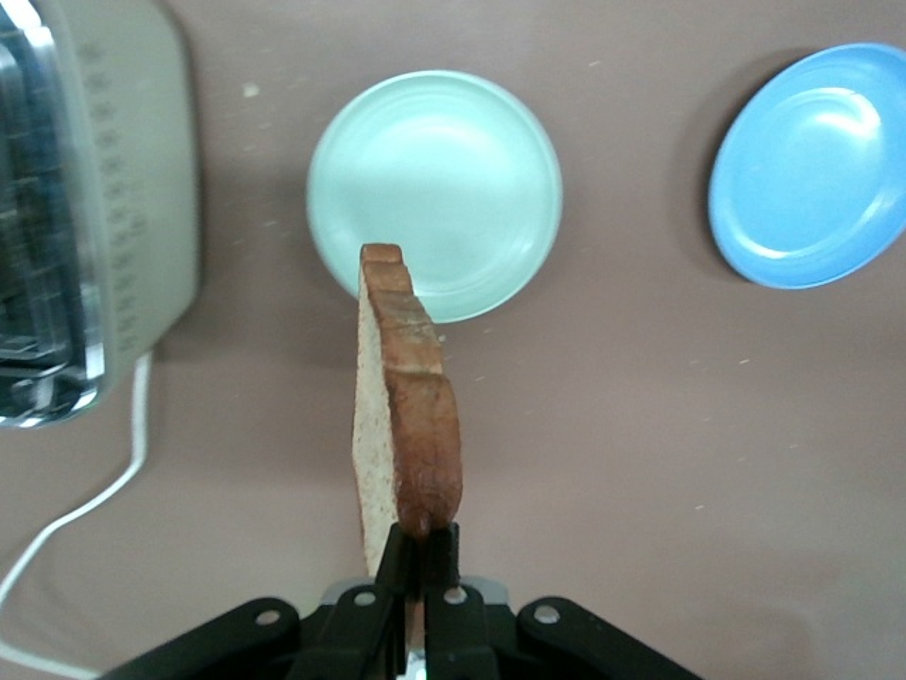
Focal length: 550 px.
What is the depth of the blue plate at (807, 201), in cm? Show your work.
Physical span ≈ 19.4 cm
Opposite edges: (807, 58), (807, 286)
Span in the image = 286 - 58 = 228 px
Depth = focal length × physical span / span in the image = 550 × 19.4 / 228 = 46.8 cm
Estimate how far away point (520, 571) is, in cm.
65.8
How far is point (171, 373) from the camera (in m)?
0.502
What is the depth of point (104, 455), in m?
0.533
